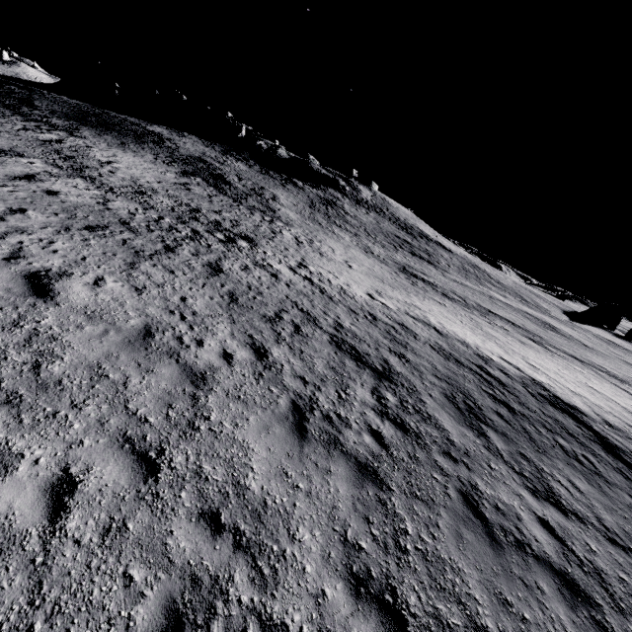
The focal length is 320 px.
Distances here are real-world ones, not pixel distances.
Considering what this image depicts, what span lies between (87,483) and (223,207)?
2685 centimetres

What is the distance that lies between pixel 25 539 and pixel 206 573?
82.5 inches

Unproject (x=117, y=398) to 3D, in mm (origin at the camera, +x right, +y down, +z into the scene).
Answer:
(-3567, 1478, 5664)

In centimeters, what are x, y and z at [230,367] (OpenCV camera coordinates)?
(-205, 125, 759)

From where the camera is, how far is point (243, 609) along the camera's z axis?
3.83 m

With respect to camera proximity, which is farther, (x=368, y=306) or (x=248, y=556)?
(x=368, y=306)

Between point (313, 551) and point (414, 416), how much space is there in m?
4.96

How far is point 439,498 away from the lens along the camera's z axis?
21.3 feet

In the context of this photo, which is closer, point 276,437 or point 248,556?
point 248,556

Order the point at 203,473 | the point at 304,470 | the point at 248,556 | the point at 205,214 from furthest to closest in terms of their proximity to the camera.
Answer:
the point at 205,214 > the point at 304,470 > the point at 203,473 > the point at 248,556

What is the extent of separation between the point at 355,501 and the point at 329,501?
1.70 ft

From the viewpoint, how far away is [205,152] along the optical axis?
169 ft

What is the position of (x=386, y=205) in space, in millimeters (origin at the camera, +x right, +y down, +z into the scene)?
(17344, -27047, 77625)

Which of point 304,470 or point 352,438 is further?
point 352,438

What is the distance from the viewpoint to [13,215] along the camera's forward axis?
10.4m

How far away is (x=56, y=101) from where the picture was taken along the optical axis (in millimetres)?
45312

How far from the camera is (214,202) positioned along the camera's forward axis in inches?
1120

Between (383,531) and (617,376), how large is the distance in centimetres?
3148

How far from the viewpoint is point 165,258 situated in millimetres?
12094

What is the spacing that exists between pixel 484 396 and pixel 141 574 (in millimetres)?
11350

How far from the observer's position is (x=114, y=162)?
91.7ft

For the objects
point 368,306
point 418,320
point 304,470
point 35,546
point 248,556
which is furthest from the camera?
point 418,320

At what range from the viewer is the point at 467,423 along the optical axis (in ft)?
31.3
